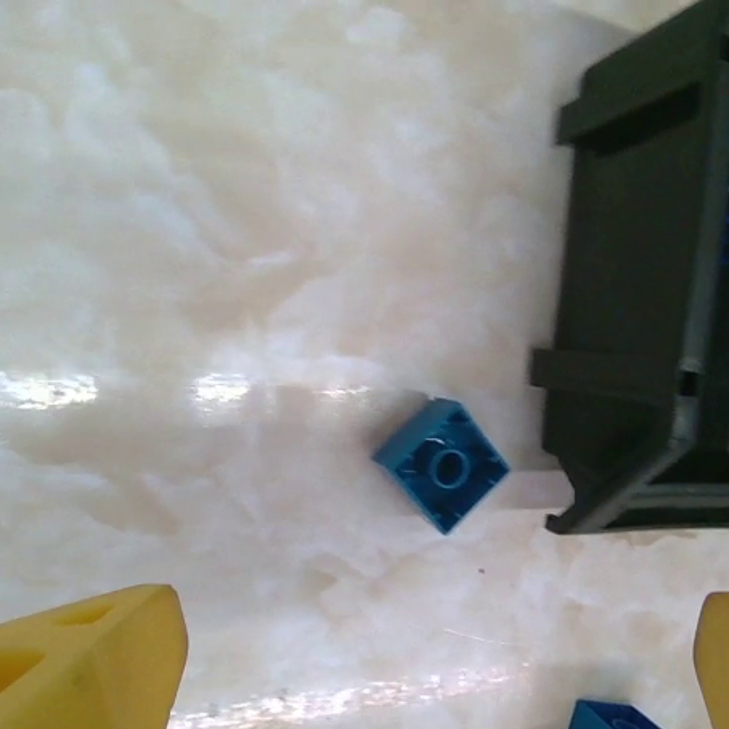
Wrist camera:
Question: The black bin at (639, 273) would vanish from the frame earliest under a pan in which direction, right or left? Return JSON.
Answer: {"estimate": "left"}

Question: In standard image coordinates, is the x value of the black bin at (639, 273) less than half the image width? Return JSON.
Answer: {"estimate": "no"}

